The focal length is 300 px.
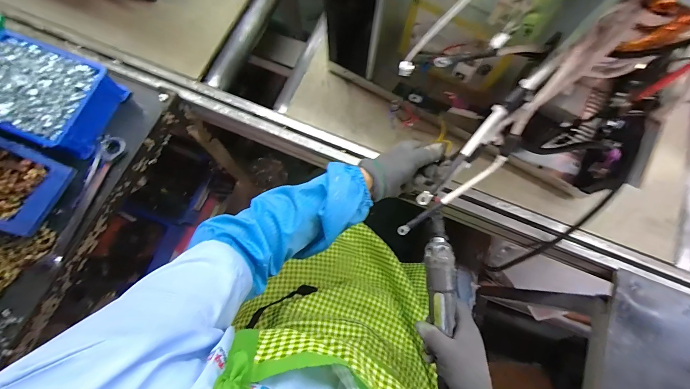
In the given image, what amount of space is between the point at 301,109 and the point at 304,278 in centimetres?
32.1

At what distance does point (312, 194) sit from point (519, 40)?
1.095ft

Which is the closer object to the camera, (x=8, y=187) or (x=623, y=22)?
(x=623, y=22)

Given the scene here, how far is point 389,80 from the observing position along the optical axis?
1.762 feet

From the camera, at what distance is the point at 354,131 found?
54.8 centimetres

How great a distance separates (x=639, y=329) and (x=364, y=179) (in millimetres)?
471

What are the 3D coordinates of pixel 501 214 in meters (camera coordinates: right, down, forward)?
(0.271, 0.034, 0.523)

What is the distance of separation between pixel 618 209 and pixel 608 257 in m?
0.089

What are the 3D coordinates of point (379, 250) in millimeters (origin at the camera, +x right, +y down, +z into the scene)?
(73, 119, 645)

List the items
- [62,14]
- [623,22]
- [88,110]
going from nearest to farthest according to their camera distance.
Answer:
[623,22] < [88,110] < [62,14]

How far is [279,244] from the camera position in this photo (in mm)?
395

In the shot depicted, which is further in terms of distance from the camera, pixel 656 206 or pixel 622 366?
pixel 656 206

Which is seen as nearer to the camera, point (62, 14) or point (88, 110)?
point (88, 110)

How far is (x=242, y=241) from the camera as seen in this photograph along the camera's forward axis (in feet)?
1.217

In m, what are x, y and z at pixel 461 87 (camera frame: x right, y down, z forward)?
(0.197, -0.179, 0.508)

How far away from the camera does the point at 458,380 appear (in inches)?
15.01

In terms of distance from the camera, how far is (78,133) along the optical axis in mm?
506

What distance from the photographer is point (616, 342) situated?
44.9 centimetres

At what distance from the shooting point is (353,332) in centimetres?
48.0

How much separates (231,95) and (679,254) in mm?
817

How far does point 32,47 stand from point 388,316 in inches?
29.26

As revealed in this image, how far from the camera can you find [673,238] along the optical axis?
50.9cm

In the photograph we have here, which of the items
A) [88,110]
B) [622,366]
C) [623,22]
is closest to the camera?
[623,22]
